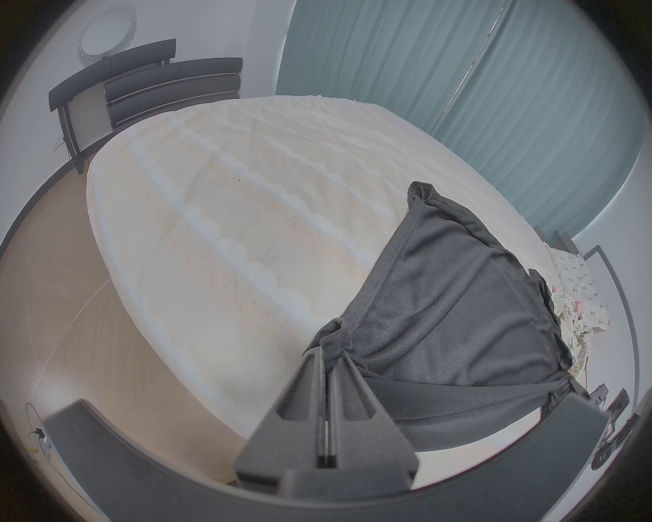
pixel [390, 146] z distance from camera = 359mm
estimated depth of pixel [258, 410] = 77mm
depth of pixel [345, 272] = 140mm
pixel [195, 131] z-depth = 190mm
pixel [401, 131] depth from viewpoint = 575mm
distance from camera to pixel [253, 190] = 158mm
